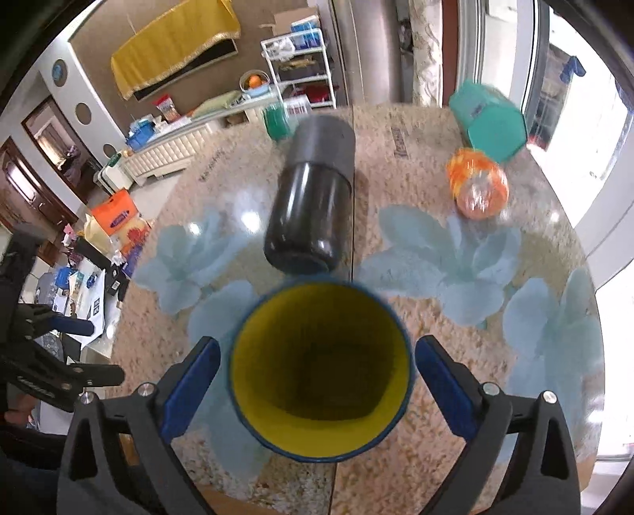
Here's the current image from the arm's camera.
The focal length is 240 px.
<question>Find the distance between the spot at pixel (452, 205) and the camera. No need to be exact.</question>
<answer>I'd estimate 24 centimeters.</answer>
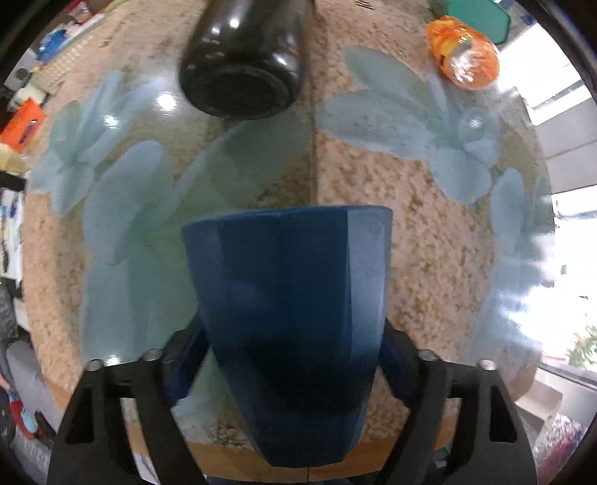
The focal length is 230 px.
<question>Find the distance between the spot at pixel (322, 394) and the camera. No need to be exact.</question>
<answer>I'd estimate 6 centimeters.</answer>
